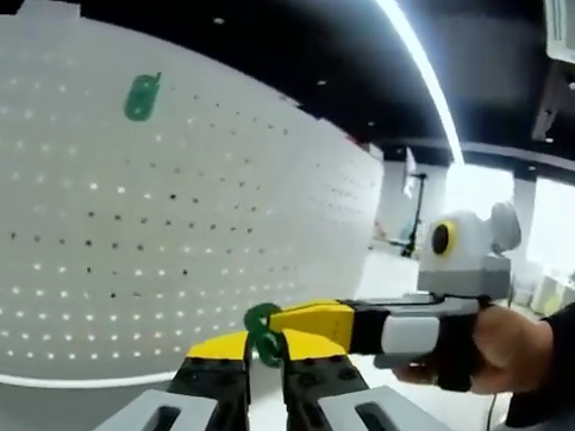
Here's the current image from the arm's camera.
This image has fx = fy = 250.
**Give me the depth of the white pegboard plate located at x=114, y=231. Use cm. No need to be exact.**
Somewhere near 19 centimetres.

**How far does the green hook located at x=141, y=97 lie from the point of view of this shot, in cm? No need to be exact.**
18 centimetres from the camera.

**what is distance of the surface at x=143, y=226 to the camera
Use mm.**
It's 206 millimetres away.

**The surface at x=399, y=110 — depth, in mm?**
Roughly 3488 millimetres.

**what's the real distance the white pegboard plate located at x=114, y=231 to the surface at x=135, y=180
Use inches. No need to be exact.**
approx 2 inches

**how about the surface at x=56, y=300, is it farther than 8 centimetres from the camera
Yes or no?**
yes

